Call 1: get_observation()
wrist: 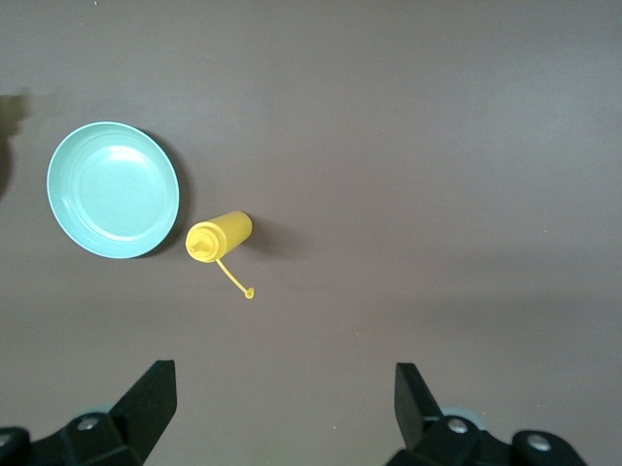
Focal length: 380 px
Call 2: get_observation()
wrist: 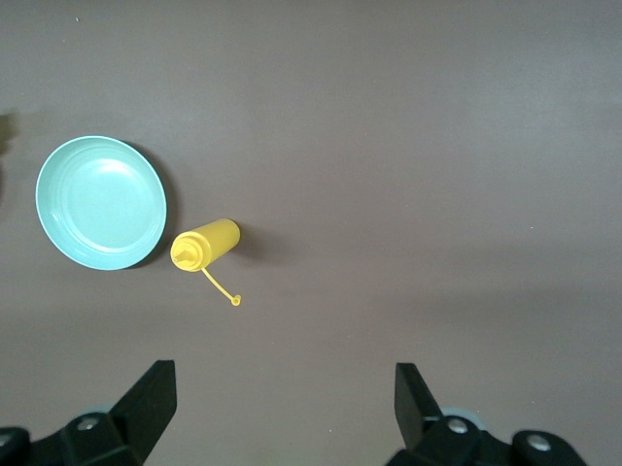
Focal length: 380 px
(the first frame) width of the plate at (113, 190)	200 mm
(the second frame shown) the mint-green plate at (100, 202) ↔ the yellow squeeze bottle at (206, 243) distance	249 mm
